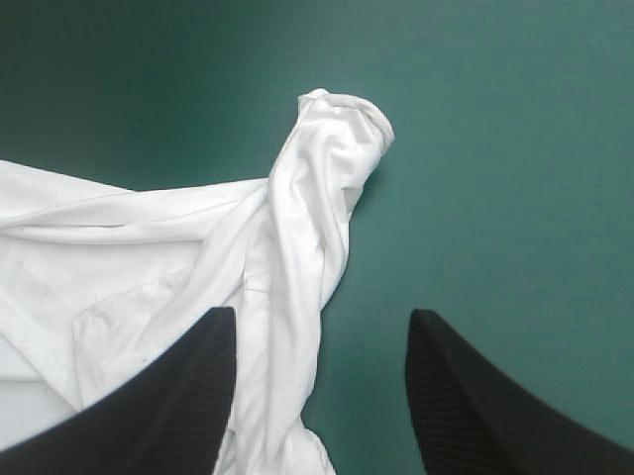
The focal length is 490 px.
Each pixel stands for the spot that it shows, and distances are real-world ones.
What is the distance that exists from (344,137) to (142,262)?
0.658 ft

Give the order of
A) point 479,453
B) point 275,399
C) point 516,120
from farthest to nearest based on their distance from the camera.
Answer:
1. point 516,120
2. point 275,399
3. point 479,453

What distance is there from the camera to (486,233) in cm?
40.2

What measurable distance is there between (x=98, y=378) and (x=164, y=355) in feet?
1.126

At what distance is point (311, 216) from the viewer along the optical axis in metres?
0.413

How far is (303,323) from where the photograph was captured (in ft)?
1.275

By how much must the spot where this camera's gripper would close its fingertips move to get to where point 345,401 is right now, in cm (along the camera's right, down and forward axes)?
(2.1, 11.0, 25.1)

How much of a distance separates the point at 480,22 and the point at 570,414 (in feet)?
1.120

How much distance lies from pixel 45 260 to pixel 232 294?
6.54 inches

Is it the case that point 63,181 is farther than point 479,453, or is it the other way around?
point 63,181

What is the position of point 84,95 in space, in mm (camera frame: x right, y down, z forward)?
(-219, -113, 468)

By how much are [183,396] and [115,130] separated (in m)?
0.422

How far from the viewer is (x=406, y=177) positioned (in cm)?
42.1

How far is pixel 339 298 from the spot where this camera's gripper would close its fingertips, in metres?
0.277

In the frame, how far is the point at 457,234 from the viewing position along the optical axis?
0.404 meters

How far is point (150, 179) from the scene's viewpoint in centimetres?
43.8

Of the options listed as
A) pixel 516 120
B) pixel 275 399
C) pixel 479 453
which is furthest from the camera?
pixel 516 120

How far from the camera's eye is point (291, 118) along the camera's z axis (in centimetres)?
44.6

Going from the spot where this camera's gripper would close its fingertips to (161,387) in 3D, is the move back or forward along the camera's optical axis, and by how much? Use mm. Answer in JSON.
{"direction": "back", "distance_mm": 40}

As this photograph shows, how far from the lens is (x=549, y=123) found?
42.5 cm

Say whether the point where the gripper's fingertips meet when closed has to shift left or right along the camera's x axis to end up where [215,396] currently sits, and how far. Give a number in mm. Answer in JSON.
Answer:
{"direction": "left", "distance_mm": 22}

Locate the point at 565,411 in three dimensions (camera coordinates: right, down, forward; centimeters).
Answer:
(18.2, 14.3, 35.9)

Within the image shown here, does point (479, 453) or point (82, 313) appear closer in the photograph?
point (479, 453)

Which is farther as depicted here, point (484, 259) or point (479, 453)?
point (484, 259)

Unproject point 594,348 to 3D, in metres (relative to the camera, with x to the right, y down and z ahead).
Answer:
(0.209, 0.101, 0.370)

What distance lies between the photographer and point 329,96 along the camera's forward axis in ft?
1.343

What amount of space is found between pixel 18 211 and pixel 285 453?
31.1 cm
